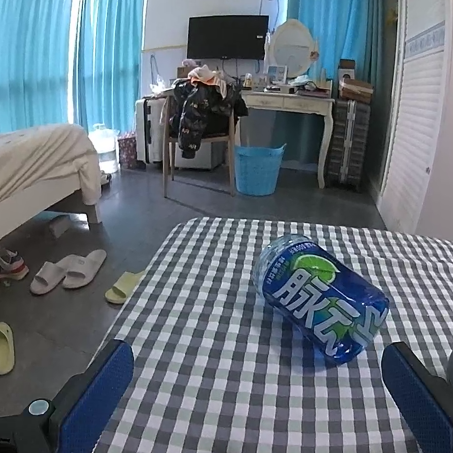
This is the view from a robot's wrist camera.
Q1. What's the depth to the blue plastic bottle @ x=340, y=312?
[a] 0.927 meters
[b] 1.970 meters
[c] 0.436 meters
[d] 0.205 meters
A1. d

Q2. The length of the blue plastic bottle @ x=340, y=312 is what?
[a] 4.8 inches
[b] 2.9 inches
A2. a

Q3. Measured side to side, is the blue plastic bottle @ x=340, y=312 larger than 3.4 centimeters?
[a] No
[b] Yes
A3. b

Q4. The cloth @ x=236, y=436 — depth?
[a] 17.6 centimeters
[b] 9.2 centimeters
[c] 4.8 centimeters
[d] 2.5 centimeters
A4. a

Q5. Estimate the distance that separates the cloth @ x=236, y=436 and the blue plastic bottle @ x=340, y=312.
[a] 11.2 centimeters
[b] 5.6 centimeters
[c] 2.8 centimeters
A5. a

